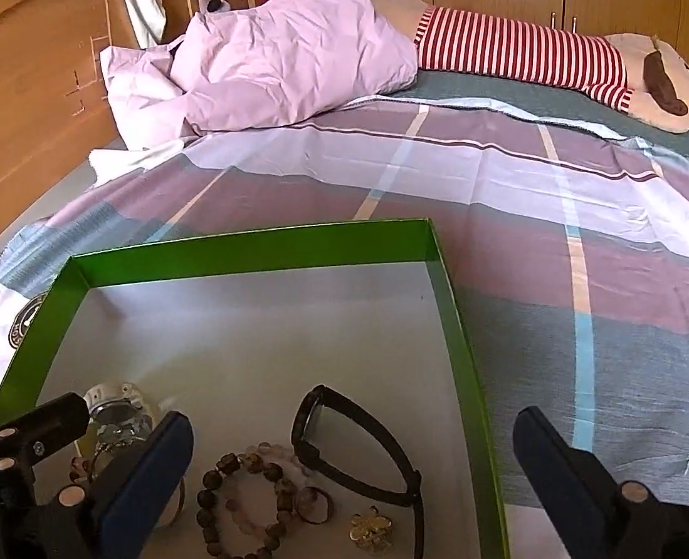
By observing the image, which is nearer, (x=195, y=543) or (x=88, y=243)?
(x=195, y=543)

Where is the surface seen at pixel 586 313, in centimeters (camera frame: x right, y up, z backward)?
(18.7, -2.4, -25.7)

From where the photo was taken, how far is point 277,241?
0.806ft

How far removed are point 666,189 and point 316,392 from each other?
19.26 inches

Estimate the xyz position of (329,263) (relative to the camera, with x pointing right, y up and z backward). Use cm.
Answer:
(-1.0, 1.0, -25.8)

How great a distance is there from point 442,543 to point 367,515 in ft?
0.14

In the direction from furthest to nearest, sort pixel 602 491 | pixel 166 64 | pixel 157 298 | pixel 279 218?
pixel 166 64 → pixel 279 218 → pixel 157 298 → pixel 602 491

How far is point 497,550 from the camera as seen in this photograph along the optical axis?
0.10m

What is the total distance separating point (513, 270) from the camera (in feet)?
0.98

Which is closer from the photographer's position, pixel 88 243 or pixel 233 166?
pixel 88 243

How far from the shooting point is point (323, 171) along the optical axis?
445 mm

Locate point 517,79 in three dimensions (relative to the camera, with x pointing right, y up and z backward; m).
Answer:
(0.401, 0.480, -0.757)

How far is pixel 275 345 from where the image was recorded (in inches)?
10.36

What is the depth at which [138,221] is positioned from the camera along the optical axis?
0.41m

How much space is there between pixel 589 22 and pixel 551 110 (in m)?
0.53

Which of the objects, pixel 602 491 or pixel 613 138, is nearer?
pixel 602 491

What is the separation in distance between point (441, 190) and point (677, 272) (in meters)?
0.27

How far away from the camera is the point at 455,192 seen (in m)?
0.39

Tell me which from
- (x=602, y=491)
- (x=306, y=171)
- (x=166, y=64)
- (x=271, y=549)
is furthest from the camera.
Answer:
(x=166, y=64)

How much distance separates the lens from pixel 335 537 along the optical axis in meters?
0.17

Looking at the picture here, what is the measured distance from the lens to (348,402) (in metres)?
0.20

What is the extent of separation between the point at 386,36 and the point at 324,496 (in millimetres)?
693

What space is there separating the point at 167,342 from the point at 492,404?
23.5 centimetres
